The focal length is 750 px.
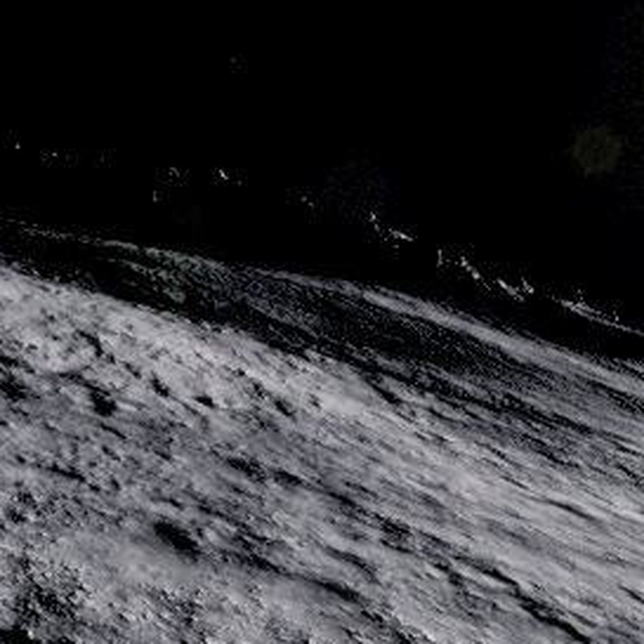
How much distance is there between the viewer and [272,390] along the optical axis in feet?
73.6

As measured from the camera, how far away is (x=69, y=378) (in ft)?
58.3

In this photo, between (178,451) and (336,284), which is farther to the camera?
(336,284)

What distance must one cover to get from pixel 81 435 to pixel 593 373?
43.5m

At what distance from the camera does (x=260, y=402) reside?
20.4 metres

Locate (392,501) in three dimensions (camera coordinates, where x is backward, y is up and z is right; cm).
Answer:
(-1304, -281, 128)

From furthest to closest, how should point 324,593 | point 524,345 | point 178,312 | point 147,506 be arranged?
1. point 524,345
2. point 178,312
3. point 147,506
4. point 324,593

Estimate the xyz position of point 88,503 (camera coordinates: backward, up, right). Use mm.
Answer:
(-9539, -1844, -2360)

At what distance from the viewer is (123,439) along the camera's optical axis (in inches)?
521

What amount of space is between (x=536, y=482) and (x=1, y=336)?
1325cm

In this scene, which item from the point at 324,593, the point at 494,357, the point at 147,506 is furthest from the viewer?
the point at 494,357

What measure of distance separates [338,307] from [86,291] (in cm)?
1569

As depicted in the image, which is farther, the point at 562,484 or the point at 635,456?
the point at 635,456

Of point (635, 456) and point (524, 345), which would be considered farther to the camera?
point (524, 345)

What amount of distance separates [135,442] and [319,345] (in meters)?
22.1

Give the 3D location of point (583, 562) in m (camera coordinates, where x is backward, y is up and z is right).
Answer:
(-11.67, -3.58, 4.00)

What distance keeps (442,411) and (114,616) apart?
2047 centimetres

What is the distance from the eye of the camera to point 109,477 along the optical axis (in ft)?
35.5

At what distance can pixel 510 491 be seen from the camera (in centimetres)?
1658

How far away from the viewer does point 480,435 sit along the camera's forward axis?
2385cm

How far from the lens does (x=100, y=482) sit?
1050cm

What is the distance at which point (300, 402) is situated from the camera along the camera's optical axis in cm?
2171

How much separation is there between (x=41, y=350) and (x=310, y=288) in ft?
99.4
